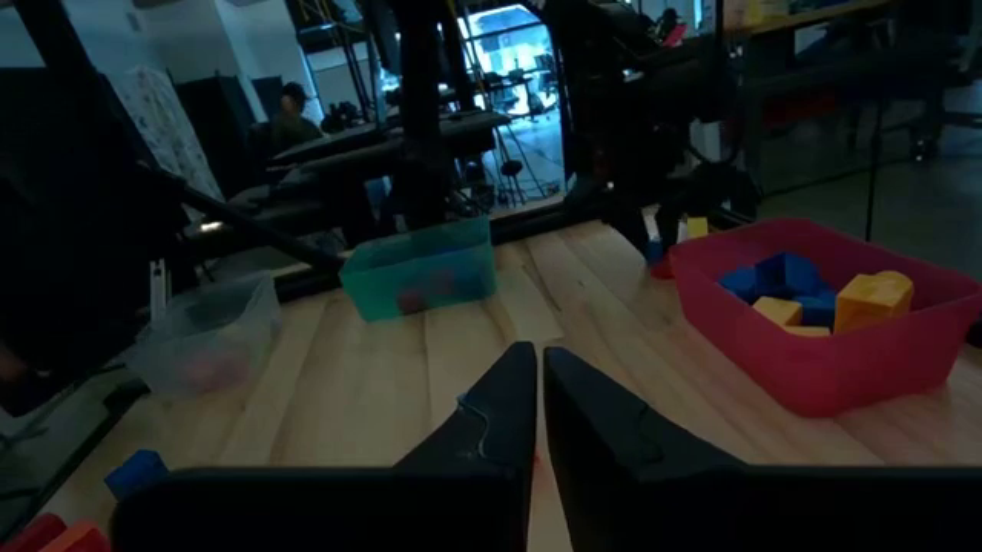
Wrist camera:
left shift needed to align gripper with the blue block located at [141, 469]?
Yes

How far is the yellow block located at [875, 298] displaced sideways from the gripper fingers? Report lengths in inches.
Roughly 9.0 in to the right.

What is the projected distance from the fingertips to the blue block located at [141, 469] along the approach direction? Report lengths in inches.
8.2 in forward.

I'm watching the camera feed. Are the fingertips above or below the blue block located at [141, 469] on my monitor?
In the photo, the fingertips are above the blue block located at [141, 469].

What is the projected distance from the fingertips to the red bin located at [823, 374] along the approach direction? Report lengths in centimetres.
It's 16.3 cm.

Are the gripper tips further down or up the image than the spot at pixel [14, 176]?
The gripper tips are further down in the image.

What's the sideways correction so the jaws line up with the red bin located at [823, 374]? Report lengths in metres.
Best guess: 0.186 m to the right.

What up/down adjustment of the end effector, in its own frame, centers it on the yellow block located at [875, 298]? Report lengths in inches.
It's 2.6 in down.

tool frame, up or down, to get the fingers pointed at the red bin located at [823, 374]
For pointing at the red bin located at [823, 374], the required vertical shift in the end effector's frame is down.

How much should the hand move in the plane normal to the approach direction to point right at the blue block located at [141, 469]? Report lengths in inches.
It's 11.1 in to the left and 8.5 in down.

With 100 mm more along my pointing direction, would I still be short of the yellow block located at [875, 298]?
Yes

